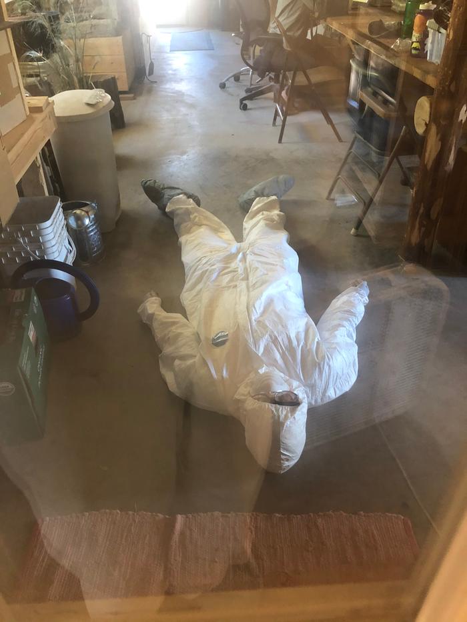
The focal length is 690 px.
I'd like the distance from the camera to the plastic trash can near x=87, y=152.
3.098 m
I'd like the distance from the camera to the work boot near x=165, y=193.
3.322 m
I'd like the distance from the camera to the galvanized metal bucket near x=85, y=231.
2.963 m
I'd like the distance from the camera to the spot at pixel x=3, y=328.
2.225 m
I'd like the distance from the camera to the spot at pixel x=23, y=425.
2.233 m
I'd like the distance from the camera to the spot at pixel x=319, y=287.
2.859 m
